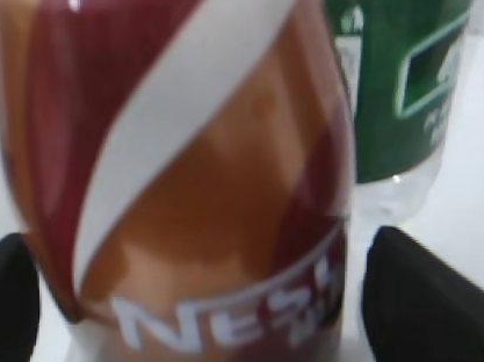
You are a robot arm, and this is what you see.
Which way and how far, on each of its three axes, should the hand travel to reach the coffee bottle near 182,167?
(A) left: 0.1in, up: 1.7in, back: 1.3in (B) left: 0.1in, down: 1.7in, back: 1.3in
(A) left: 0.1in, up: 1.7in, back: 1.3in
